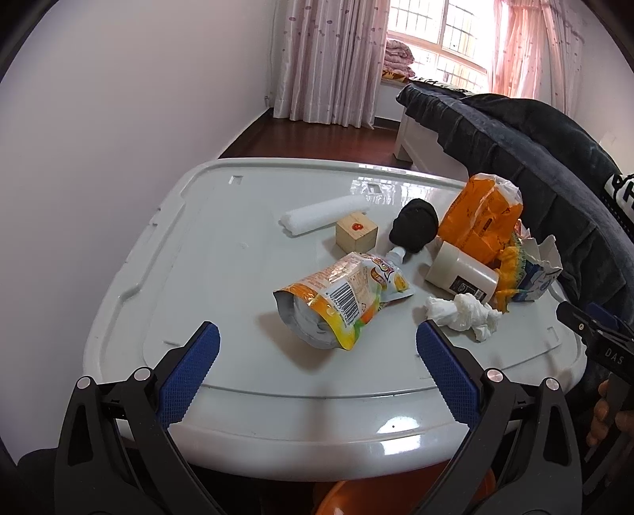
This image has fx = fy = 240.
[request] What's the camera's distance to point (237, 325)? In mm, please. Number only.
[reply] 202
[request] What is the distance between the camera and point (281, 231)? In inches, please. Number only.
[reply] 11.6
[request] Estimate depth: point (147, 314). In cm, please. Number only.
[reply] 19.4
